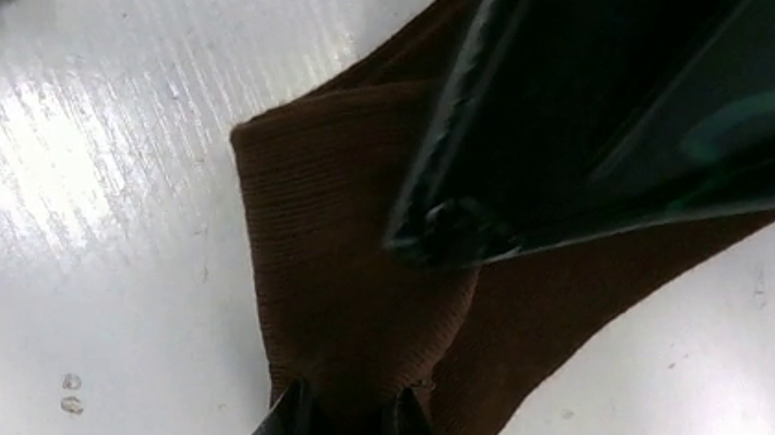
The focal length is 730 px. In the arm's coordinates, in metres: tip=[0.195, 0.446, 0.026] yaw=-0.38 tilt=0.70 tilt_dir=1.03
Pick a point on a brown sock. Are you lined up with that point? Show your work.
Brown sock: at (358, 323)
Going straight down, the gripper lands at: (351, 399)
Error right in the image ≈ 0.001 m
Error up in the image ≈ 0.019 m
Image right, in the arm's axes = (cos(yaw), sin(yaw)) = (cos(-0.38), sin(-0.38)) = (0.929, -0.371)
Image up, in the arm's axes = (-sin(yaw), cos(yaw)) = (0.371, 0.929)
Move = error right * image right + error up * image up = 0.001 * (0.929, -0.371) + 0.019 * (0.371, 0.929) = (0.008, 0.017) m
New position = tip + move = (0.195, 0.446) + (0.008, 0.017) = (0.203, 0.463) m
Length of the move = sqrt(0.008^2 + 0.017^2) = 0.019 m
Lined up (within 0.02 m)? 0.019 < 0.02, so yes
